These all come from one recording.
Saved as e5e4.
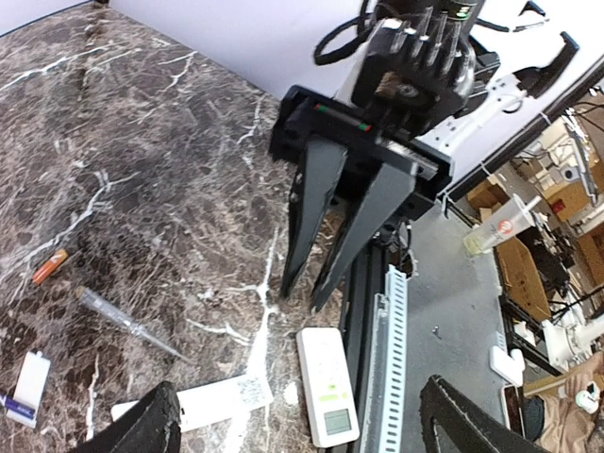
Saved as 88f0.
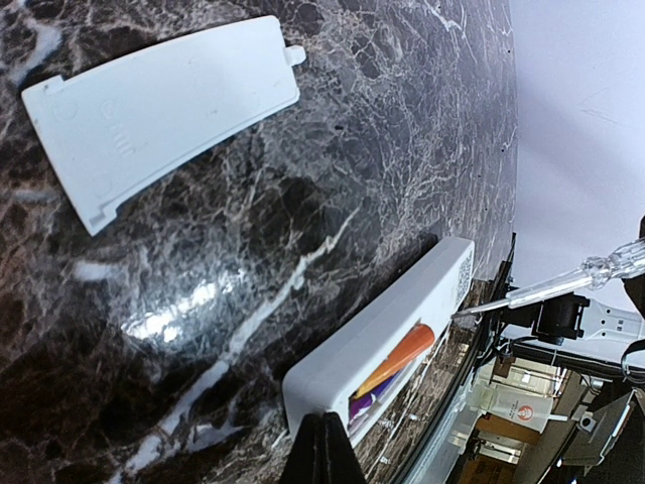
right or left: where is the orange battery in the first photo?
left
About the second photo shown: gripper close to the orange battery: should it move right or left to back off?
left
